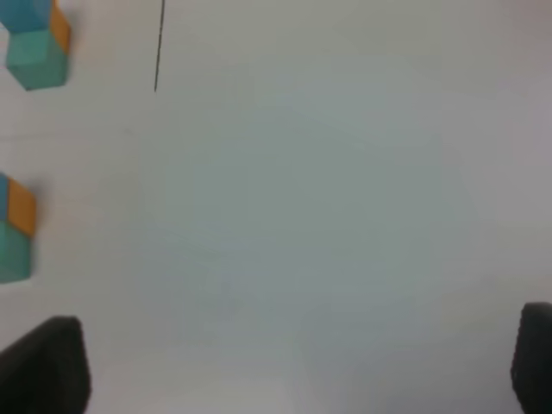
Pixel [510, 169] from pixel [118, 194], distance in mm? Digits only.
329
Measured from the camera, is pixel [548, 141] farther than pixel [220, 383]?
Yes.
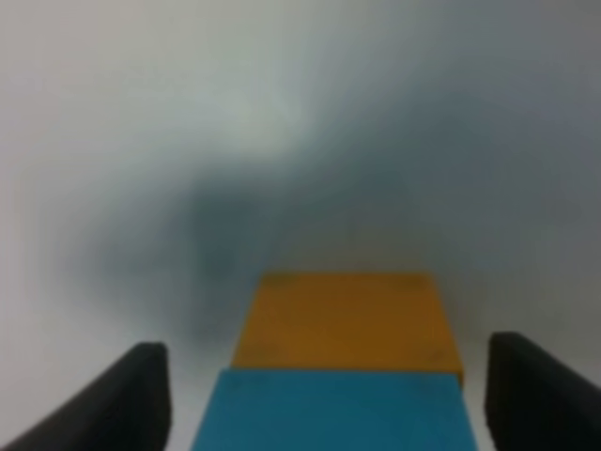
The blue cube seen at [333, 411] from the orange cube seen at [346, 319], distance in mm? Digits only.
25
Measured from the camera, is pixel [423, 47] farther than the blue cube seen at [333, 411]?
Yes.
